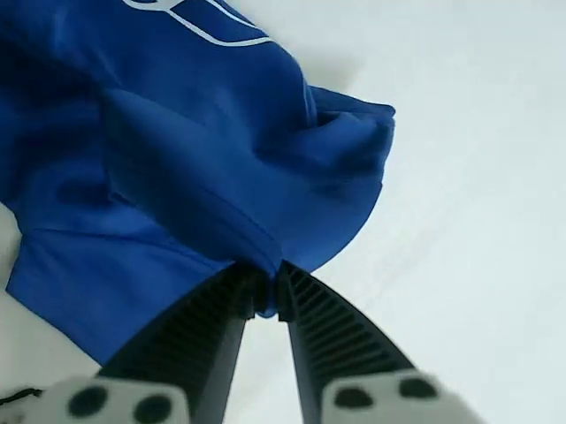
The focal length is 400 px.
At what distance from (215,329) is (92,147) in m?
0.15

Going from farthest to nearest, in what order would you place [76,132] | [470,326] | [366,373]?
[470,326] > [76,132] > [366,373]

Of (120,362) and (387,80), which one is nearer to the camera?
(120,362)

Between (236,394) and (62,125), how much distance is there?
20.5 centimetres

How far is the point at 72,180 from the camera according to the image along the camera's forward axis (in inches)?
8.47

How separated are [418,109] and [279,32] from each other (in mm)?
109

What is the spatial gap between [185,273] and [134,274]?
0.03 metres

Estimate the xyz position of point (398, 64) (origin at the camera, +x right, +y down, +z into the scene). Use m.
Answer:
(0.073, -0.101, 0.272)

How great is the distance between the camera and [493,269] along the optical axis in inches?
12.39

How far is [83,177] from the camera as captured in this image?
215 millimetres

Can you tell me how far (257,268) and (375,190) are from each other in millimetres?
123

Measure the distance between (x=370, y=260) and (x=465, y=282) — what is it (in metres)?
0.08

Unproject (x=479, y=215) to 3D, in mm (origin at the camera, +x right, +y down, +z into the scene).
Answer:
(144, 3, 304)

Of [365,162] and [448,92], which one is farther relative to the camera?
[448,92]

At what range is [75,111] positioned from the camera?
0.21 m

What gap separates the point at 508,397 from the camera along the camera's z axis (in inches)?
13.30

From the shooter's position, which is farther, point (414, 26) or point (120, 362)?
point (414, 26)

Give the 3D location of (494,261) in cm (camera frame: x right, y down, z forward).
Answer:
(16.0, 3.9, 31.4)

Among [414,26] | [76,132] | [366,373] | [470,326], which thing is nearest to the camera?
[366,373]

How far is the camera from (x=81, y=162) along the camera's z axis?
213 millimetres

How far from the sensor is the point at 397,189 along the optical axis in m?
0.29

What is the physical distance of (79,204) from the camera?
218 mm

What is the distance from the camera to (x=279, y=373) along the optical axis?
0.938ft
